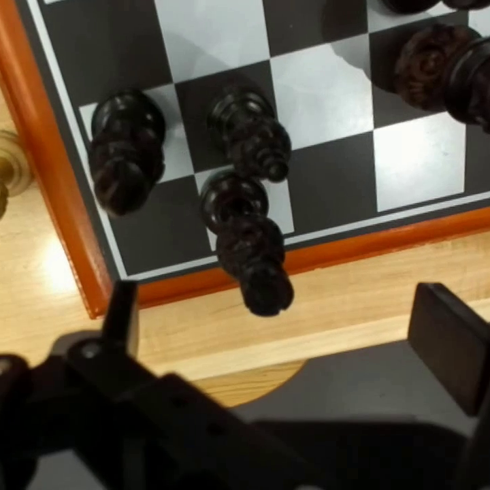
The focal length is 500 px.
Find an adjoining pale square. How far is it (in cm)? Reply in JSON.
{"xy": [418, 145], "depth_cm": 21.8}
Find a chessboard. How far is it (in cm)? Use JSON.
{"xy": [403, 181], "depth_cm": 22.6}
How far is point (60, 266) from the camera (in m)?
0.263
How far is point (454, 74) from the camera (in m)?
0.158
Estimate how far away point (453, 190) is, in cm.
22.9
